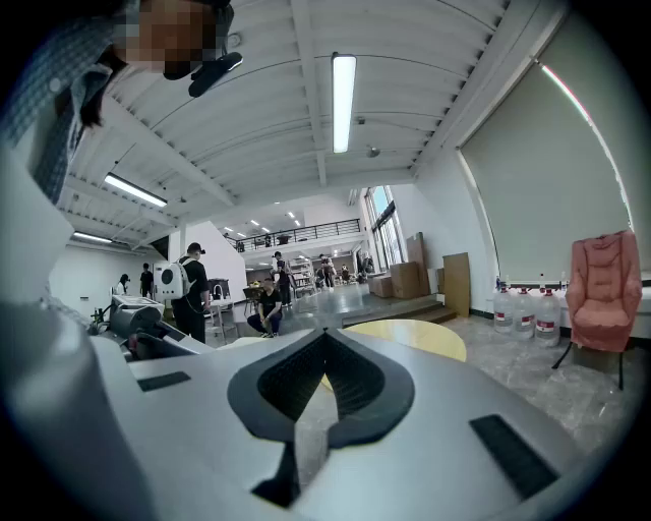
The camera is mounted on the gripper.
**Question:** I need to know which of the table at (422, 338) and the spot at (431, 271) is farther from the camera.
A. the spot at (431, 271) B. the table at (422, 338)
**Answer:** A. the spot at (431, 271)

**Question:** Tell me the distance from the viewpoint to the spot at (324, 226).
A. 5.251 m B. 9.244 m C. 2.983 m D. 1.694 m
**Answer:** A. 5.251 m

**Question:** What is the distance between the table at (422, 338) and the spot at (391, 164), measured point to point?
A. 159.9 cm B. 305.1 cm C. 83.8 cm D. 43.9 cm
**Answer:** B. 305.1 cm

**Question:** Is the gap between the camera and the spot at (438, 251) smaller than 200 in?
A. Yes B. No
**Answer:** A. Yes

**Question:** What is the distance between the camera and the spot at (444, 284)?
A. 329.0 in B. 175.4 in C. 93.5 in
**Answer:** C. 93.5 in

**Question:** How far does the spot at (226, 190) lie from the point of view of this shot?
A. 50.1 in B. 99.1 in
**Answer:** B. 99.1 in

